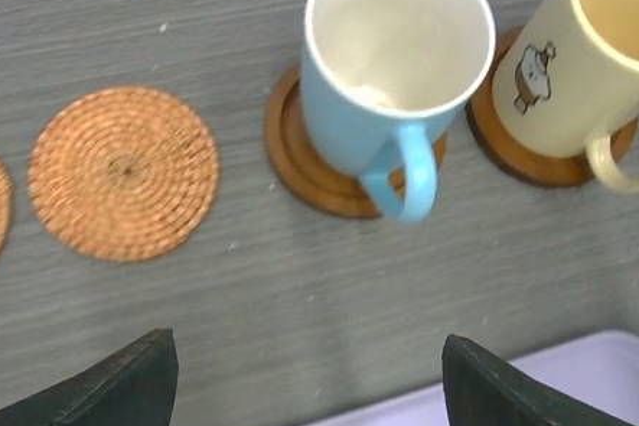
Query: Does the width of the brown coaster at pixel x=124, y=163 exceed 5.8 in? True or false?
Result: False.
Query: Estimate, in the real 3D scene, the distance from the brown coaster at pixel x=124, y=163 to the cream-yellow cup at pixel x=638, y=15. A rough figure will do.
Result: Around 12 in.
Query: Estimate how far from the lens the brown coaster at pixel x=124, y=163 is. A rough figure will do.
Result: Around 13 in.
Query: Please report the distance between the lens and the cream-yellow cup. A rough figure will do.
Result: Around 12 in.
